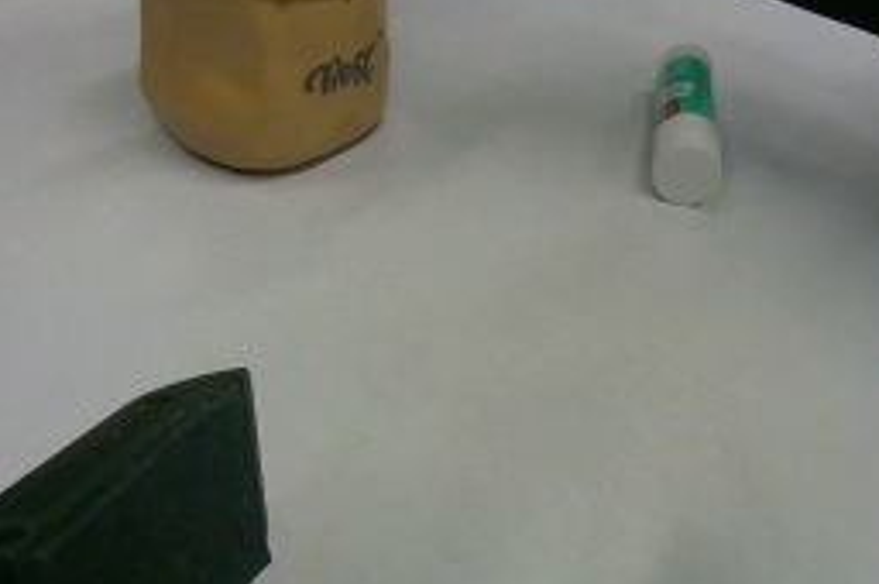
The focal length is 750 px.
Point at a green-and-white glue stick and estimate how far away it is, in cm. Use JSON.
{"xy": [685, 121], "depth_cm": 28.3}
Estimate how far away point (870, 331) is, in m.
0.254
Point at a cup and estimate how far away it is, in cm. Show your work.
Pixel: (262, 63)
Edges: (142, 65), (386, 65)
Apparent size = 386 - 142 = 244 px
Actual size ≈ 7.8 cm
Distance = focal length * actual size / apparent size = 750 * 7.8 / 244 = 24.0 cm
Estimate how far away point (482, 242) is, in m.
0.250
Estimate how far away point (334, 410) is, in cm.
19.1
